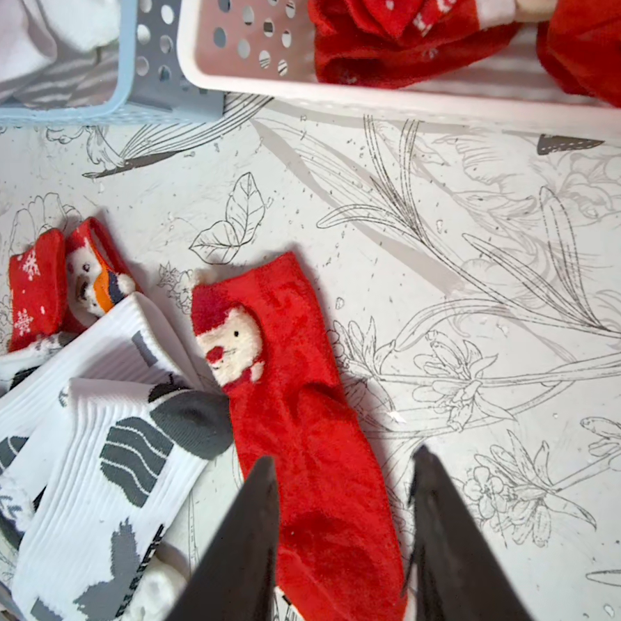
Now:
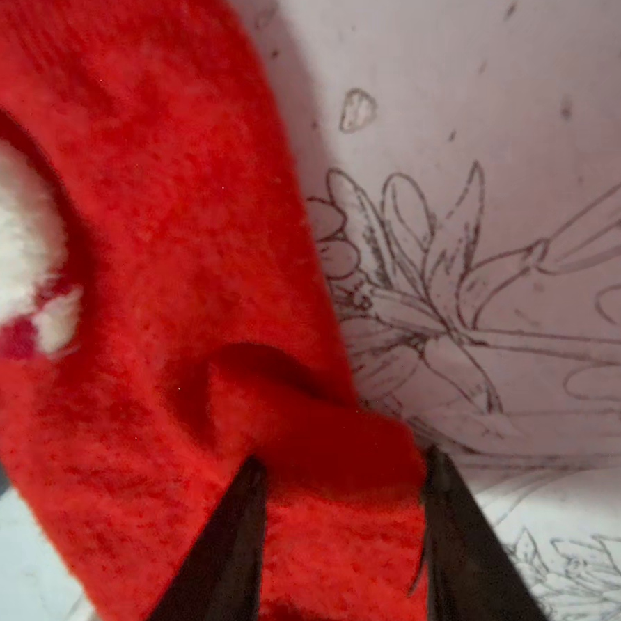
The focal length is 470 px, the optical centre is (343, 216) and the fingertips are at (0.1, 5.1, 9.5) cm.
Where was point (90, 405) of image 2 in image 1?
[261, 407]
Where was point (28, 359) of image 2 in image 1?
[247, 383]
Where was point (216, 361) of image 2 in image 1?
[302, 388]
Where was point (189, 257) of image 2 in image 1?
[295, 348]
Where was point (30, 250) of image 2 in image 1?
[253, 346]
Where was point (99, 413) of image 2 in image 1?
[264, 408]
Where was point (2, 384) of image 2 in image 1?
[238, 397]
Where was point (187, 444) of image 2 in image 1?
[290, 422]
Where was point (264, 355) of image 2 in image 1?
[315, 383]
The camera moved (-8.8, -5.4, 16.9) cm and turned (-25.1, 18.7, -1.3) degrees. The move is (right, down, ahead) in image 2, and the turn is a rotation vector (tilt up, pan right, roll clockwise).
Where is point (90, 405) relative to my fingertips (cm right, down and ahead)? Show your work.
In image 1: (261, 407)
Lens distortion: small, but non-square pixels can throw off triangulation
Depth ≈ 9.1 cm
Right of the camera ≈ -4.9 cm
Down from the camera ≈ 3.4 cm
Offset = (right, down, depth) - fingertips = (-4.9, 3.4, 9.1) - (0.1, 5.1, 9.5) = (-5.0, -1.7, -0.4) cm
Between the fingers? maybe
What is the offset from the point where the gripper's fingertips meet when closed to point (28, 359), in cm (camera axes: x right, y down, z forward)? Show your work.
In image 1: (247, 383)
Lens distortion: small, but non-square pixels can throw off triangulation
Depth ≈ 8.4 cm
Right of the camera = (x - centre x) * depth / focal length = (28 - 343) * 8.4 / 470 = -5.6 cm
Down from the camera = (y - centre y) * depth / focal length = (359 - 216) * 8.4 / 470 = 2.6 cm
Offset = (right, down, depth) - fingertips = (-5.6, 2.6, 8.4) - (0.1, 5.1, 9.5) = (-5.7, -2.5, -1.1) cm
Between the fingers? no
